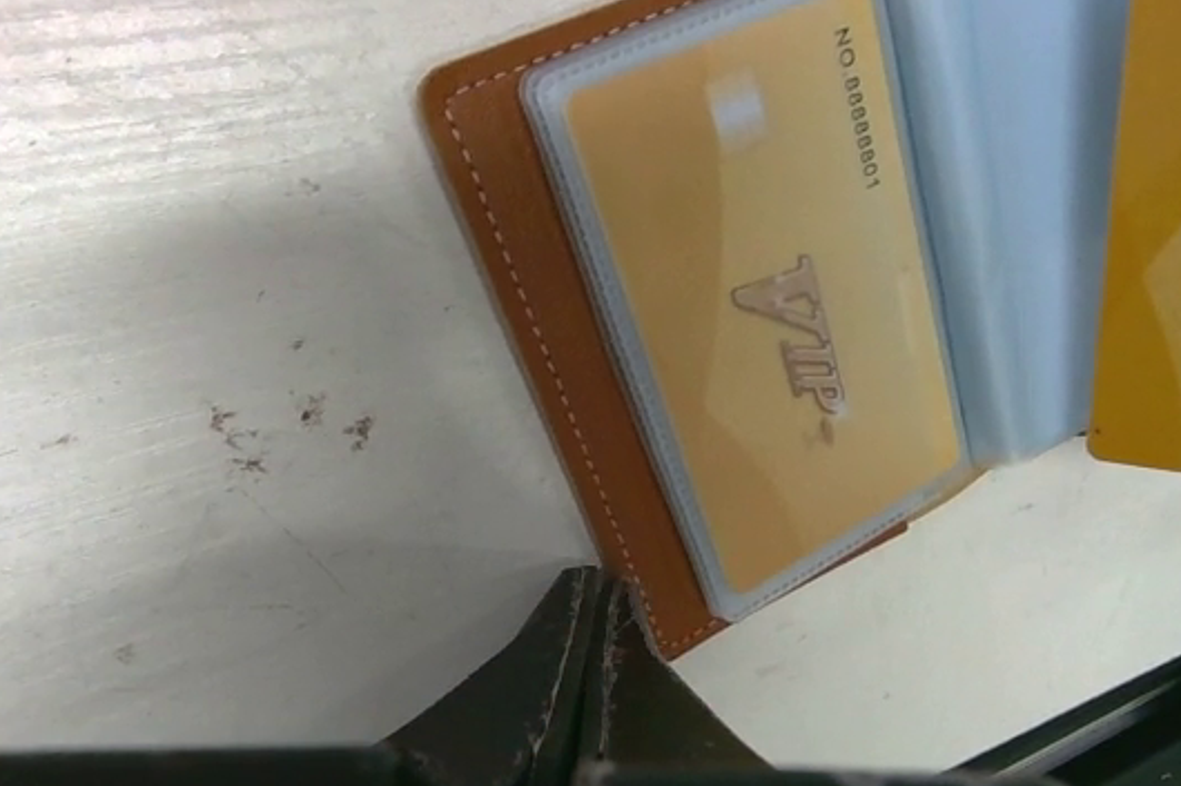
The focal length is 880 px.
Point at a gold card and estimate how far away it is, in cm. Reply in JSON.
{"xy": [743, 168], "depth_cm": 13.2}
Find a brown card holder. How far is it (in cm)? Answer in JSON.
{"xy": [480, 128], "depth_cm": 11.9}
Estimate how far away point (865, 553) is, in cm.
17.6
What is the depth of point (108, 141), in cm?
10.8
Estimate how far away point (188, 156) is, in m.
0.112
